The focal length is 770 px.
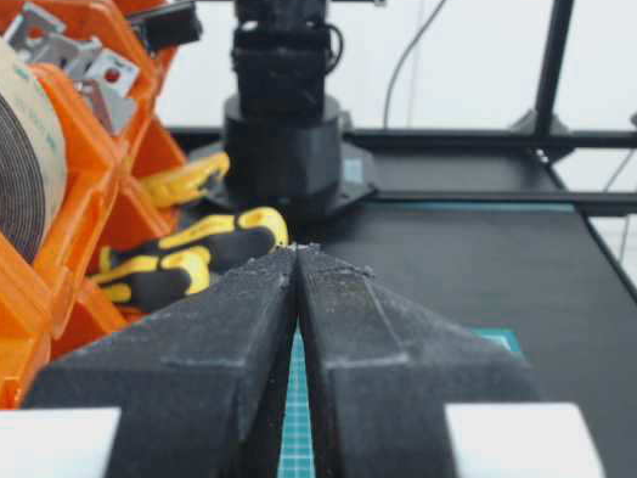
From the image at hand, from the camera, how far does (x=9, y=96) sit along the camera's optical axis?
9.29 inches

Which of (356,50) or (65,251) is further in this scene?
(356,50)

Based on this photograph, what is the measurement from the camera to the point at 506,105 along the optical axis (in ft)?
5.929

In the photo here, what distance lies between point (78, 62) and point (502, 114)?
1586mm

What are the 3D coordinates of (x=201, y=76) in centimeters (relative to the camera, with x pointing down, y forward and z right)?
(-35.2, 166.6, -25.3)

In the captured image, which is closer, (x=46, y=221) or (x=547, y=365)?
(x=46, y=221)

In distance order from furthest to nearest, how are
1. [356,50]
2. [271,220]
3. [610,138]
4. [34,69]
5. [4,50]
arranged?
[356,50]
[610,138]
[271,220]
[34,69]
[4,50]

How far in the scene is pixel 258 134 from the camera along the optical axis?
0.737 m

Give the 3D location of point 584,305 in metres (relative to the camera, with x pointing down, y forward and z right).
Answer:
(0.058, 0.675, 0.231)

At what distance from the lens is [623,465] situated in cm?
51.6

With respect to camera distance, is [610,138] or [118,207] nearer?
[118,207]

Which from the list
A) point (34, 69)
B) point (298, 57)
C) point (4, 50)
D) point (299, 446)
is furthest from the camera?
point (298, 57)

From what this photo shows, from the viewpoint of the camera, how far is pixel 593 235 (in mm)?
781

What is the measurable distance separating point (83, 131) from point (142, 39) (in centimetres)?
12.3

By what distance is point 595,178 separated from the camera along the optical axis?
1.843 metres

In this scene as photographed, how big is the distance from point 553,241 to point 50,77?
0.582 m

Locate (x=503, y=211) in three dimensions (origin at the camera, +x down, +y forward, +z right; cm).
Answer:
(-3.0, 82.2, 19.7)

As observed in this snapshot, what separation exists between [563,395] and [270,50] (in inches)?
14.80

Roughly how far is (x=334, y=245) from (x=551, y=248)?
8.31 inches

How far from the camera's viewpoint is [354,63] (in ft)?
5.644

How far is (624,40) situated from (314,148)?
1276mm

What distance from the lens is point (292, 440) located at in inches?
20.48

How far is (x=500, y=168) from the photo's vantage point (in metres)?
0.911
